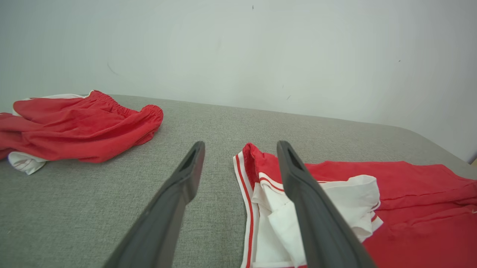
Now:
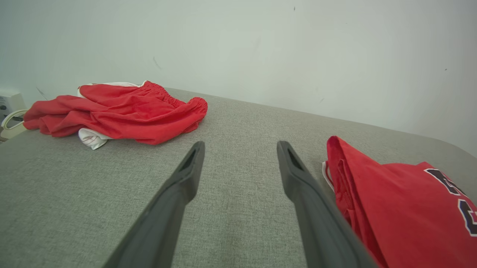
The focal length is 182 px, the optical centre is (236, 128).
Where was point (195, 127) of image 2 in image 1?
[149, 138]
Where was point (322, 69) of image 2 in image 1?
[285, 67]
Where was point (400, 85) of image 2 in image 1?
[358, 78]
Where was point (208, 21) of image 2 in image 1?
[164, 22]
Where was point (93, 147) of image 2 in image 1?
[28, 172]
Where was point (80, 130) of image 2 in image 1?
[10, 154]
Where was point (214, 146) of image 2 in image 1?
[171, 156]
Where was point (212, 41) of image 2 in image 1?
[171, 43]
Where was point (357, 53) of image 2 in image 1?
[317, 50]
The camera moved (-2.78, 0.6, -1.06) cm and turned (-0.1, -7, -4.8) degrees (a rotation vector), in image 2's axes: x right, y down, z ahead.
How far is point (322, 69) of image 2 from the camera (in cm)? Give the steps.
In image 1: (285, 67)
Lens distortion: small
Without the rotation = (285, 67) rotated by (0.1, 7, 4.8) degrees = (315, 69)
Parallax in x = 315 - 322 = -7 px, too small to triangulate
Depth by eye ≈ 57.3 cm
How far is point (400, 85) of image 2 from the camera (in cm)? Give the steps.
In image 1: (358, 78)
Lens distortion: too large to triangulate
Depth by eye ≈ 58.6 cm
